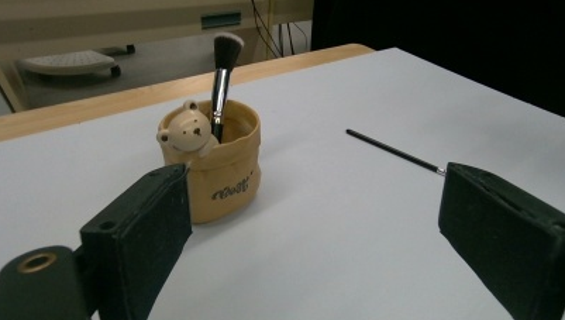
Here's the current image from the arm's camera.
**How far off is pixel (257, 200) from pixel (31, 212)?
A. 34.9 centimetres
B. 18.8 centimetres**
B. 18.8 centimetres

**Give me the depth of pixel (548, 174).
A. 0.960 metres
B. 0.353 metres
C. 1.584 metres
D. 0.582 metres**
B. 0.353 metres

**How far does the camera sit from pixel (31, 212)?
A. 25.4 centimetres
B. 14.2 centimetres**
A. 25.4 centimetres

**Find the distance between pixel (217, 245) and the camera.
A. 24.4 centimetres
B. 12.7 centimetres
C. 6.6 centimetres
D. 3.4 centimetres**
A. 24.4 centimetres

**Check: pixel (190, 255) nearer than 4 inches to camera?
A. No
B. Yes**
A. No

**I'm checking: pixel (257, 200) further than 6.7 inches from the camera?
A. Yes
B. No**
A. Yes

